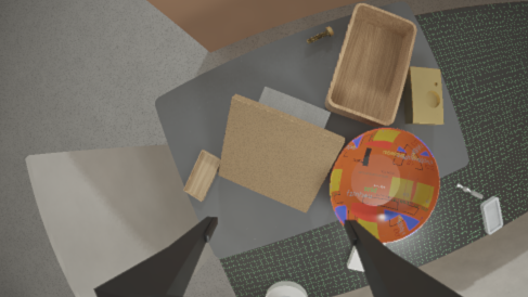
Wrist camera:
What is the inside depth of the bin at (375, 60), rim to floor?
About 6.3 centimeters

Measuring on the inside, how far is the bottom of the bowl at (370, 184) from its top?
About 7.7 centimeters

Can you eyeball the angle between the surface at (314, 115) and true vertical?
About 90 degrees

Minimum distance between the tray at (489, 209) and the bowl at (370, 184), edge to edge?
About 18.0 centimeters

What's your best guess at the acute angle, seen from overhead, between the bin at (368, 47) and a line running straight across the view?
About 72 degrees

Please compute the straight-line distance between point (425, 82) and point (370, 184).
About 21.5 centimeters

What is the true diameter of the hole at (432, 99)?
About 3.2 centimeters

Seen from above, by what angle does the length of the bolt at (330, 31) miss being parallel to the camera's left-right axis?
About 28 degrees

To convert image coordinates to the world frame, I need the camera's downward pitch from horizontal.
About 81 degrees

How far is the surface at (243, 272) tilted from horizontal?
About 0 degrees

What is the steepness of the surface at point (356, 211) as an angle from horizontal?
About 45 degrees

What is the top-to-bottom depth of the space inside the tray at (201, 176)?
About 0.8 centimeters

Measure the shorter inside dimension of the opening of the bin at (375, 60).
About 10.6 centimeters

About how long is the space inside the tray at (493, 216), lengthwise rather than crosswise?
About 6.6 centimeters

